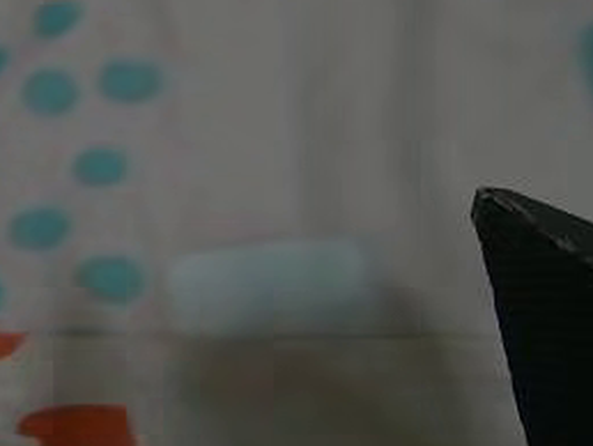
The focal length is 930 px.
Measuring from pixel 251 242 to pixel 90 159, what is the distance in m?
0.05

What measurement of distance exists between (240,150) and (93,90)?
0.144 feet

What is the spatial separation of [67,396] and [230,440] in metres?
0.04

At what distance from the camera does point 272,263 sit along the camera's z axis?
233mm

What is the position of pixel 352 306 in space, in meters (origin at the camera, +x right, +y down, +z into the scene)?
(0.012, 0.019, 0.231)

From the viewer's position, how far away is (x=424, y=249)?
0.23 meters

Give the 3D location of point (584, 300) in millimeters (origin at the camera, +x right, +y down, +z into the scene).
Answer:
(27, 7, 97)

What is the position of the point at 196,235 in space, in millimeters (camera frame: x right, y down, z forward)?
(-25, 3, 236)

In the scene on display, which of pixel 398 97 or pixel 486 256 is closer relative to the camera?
pixel 486 256

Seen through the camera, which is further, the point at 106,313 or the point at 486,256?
the point at 106,313

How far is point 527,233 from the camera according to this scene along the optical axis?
0.360 feet

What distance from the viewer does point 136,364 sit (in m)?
0.23

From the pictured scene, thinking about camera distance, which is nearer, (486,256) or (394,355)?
(486,256)

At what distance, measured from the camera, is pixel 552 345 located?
103 millimetres

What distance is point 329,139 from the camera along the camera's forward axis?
0.796ft

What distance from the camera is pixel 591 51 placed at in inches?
9.96

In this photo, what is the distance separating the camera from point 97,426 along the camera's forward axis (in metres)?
0.23

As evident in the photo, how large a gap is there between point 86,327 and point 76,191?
0.04 m

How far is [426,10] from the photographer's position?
256mm
